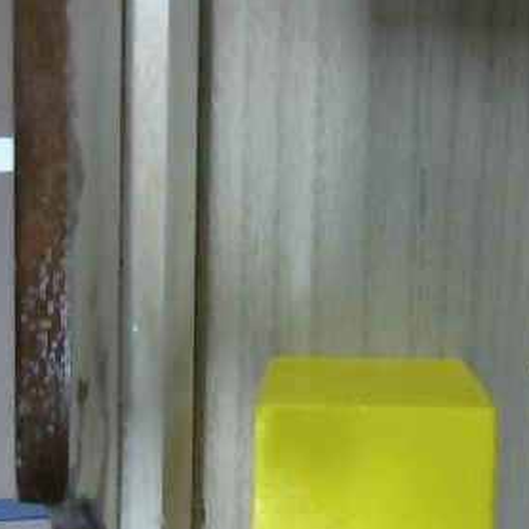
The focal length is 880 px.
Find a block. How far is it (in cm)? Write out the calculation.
Position in the image: (373, 450)
Edge pixels: (254, 500), (492, 504)
Apparent span = √((492 − 254)² + (504 − 500)²) = 238 px
Actual span ≈ 4.6 cm
Depth = focal length × actual span ÷ apparent span = 880 × 4.6 ÷ 238 = 17.0 cm
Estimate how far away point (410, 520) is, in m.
0.172
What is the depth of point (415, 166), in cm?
21.4
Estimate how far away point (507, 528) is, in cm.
22.4
